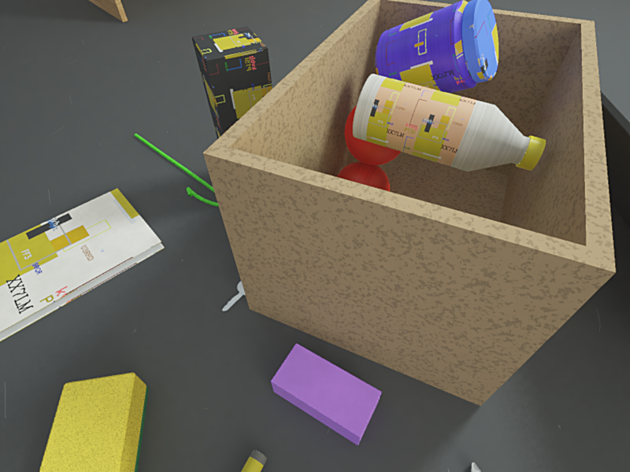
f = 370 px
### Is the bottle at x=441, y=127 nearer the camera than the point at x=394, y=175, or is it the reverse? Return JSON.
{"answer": "bottle at x=441, y=127"}

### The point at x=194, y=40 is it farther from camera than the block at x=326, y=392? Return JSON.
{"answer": true}

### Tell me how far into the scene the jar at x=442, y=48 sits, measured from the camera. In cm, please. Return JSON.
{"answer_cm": 37.6}

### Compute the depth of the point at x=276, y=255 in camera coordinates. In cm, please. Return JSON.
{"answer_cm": 32.2}

